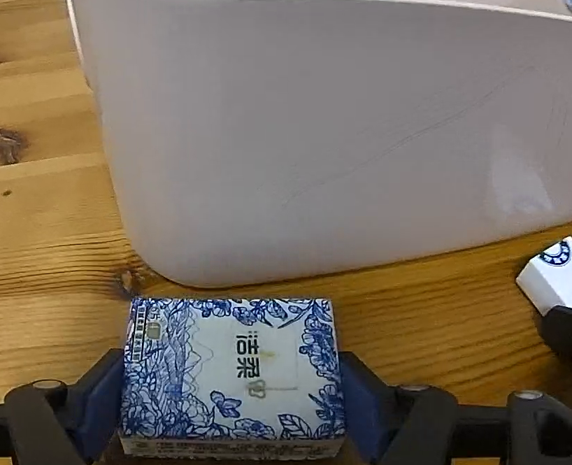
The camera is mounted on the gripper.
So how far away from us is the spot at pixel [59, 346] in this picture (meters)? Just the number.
0.162
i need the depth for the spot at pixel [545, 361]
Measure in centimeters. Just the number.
18.4
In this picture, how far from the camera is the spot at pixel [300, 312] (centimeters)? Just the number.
14.9
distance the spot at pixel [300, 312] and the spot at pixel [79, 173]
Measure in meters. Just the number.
0.125
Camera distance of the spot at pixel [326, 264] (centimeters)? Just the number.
18.1
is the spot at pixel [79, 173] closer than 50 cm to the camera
yes
